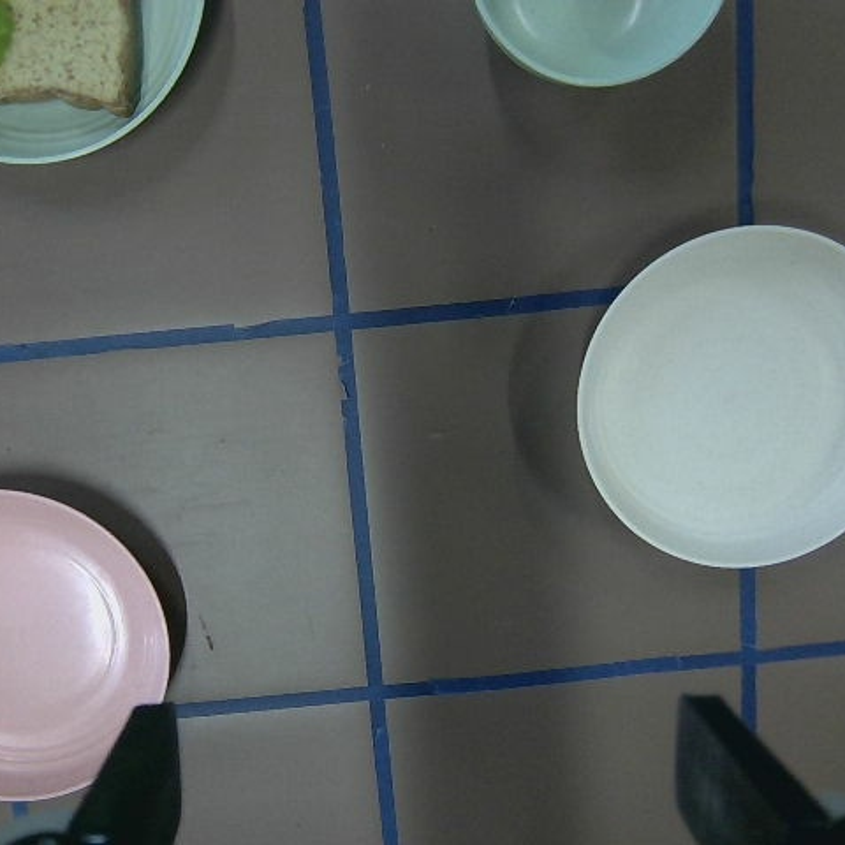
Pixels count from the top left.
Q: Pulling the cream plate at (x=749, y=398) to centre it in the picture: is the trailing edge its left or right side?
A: right
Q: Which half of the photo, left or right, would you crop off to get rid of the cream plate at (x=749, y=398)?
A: right
